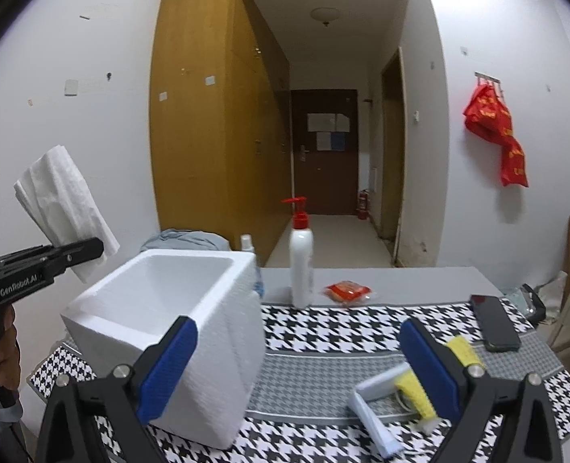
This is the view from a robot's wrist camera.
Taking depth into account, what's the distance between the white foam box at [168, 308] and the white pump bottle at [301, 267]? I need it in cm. roughly 22.6 cm
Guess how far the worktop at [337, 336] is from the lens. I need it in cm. roughly 36.2 cm
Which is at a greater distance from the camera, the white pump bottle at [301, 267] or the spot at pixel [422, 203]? the spot at pixel [422, 203]
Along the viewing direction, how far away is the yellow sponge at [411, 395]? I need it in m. roughly 0.200 m
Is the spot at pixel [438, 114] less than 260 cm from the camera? yes
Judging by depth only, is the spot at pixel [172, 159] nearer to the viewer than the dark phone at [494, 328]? no
